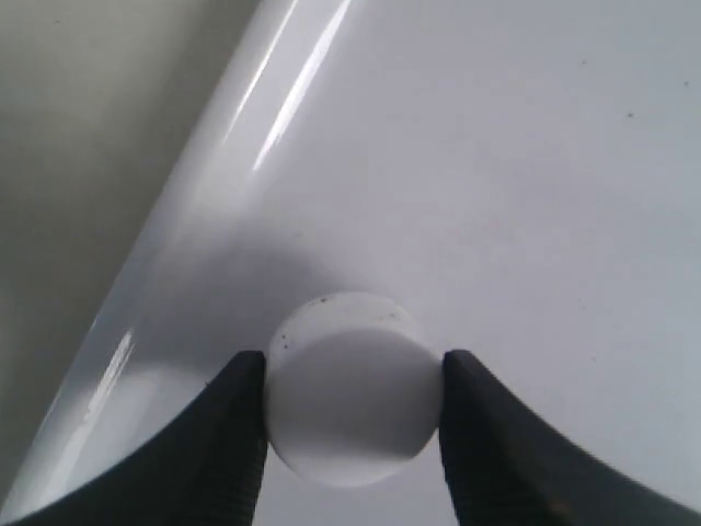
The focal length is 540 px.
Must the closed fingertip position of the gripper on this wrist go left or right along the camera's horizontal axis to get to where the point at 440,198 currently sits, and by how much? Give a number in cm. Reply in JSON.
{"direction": "right", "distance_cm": 2.1}

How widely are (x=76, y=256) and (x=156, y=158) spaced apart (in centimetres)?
3.2

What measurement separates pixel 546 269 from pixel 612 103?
0.041 metres

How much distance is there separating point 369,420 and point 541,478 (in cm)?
3.7

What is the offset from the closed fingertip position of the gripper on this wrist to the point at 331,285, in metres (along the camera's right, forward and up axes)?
(-0.006, 0.014, 0.023)

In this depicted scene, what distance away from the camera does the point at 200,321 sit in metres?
0.135

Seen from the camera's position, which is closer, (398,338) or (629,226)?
(398,338)

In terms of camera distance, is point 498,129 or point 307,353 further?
point 498,129

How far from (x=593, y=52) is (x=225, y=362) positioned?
115 millimetres

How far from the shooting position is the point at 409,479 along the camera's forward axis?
0.089 meters

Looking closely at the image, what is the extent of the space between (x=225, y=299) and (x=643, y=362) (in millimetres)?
106

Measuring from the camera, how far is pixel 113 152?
0.131 meters

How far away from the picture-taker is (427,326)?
136 mm

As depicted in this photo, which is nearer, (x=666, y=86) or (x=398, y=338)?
(x=398, y=338)

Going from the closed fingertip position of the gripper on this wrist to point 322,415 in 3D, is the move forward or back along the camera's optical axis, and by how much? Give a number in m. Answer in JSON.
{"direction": "back", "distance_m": 0.023}

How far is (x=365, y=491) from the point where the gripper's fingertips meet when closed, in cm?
3.9

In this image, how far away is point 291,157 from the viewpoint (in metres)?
0.129

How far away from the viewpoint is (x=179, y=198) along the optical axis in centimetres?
12.3

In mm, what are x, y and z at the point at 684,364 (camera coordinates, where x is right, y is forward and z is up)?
(84, 137, -31)

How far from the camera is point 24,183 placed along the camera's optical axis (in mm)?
132

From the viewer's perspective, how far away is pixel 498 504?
65mm

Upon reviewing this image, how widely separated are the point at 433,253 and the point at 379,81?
0.043 m

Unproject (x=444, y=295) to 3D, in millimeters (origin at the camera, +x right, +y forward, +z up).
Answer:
(24, 134, -13)

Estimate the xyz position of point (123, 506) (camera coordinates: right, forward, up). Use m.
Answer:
(-0.026, 0.063, -0.031)

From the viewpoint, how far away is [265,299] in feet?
0.442
